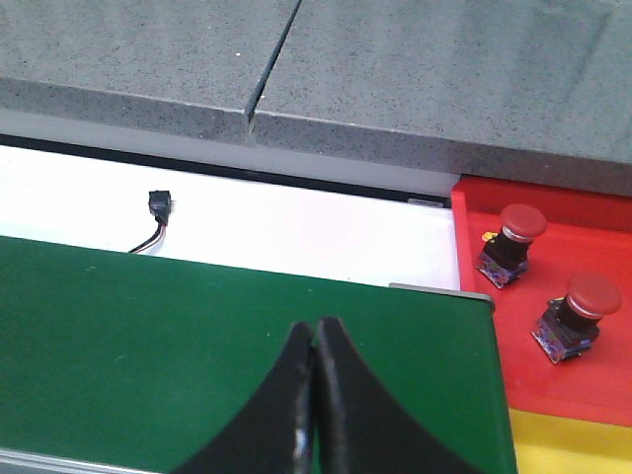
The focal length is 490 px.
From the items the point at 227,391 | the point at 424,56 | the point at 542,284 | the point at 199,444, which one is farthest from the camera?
the point at 424,56

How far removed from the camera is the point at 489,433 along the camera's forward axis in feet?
0.957

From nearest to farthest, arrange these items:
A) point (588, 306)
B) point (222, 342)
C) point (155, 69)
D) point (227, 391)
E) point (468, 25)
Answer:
point (227, 391) < point (222, 342) < point (588, 306) < point (155, 69) < point (468, 25)

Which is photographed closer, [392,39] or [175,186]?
[175,186]

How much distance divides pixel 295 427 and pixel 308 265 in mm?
391

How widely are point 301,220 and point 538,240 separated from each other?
0.799 ft

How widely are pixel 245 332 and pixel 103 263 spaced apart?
121mm

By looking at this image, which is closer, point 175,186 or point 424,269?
point 424,269

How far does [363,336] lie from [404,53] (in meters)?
0.373

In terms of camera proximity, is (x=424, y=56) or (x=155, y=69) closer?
(x=155, y=69)

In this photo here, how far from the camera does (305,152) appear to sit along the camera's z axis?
49.8 cm

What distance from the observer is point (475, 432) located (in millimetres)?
292

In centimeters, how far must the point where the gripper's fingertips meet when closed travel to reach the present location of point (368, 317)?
23.0

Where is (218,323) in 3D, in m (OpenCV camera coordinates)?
(-0.064, 0.066, 0.330)

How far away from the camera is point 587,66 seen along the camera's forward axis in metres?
0.574

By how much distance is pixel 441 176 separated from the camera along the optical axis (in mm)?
505

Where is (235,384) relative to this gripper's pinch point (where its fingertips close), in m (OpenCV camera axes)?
(-0.051, 0.066, 0.185)

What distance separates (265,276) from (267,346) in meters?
0.056

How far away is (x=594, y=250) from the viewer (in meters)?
0.495

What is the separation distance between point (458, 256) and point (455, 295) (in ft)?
0.289

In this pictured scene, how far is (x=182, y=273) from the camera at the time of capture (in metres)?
0.357

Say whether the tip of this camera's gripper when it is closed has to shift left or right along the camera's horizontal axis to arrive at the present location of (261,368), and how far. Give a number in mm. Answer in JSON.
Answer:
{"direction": "left", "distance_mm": 36}

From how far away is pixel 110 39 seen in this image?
55.1 centimetres

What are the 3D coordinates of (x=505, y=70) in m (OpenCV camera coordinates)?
(0.218, -0.176, 0.556)

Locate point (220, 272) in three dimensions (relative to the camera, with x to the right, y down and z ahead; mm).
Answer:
(-68, 34, 359)

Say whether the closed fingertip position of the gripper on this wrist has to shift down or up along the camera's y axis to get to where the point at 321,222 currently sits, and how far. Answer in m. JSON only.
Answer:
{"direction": "up", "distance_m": 0.035}

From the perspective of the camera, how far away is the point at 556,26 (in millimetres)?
656
